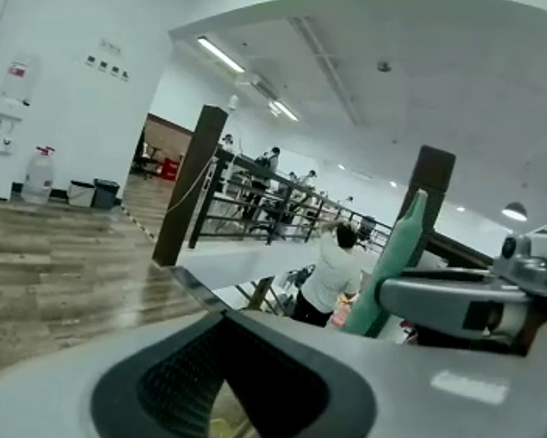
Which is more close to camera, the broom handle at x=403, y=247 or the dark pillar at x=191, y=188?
The broom handle is closer.
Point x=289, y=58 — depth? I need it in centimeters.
That's 421.5 centimeters.
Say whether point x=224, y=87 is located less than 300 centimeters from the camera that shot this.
no
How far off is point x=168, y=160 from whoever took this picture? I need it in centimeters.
Maybe 531.3 centimeters.
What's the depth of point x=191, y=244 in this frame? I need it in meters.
Somewhere near 1.995 meters.
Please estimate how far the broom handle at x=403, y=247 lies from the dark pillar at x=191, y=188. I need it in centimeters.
The distance is about 162.9 centimeters.
